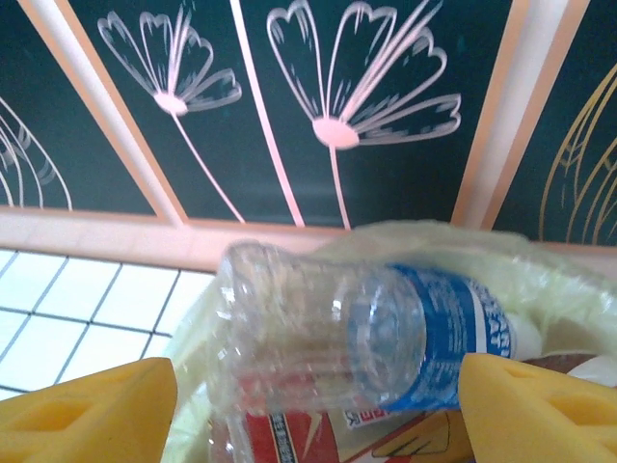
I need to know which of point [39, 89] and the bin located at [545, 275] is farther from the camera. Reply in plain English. It's point [39, 89].
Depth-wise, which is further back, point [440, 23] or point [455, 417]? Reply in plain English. Point [440, 23] is farther.
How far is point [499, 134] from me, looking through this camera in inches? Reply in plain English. Its depth is about 12.0 inches.
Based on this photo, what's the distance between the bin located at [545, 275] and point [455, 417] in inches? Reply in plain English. I get 3.1 inches.
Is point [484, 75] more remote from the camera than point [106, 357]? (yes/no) no
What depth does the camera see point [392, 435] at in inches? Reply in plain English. Maybe 6.8 inches.
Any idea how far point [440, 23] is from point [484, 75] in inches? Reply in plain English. Estimated: 2.0 inches.
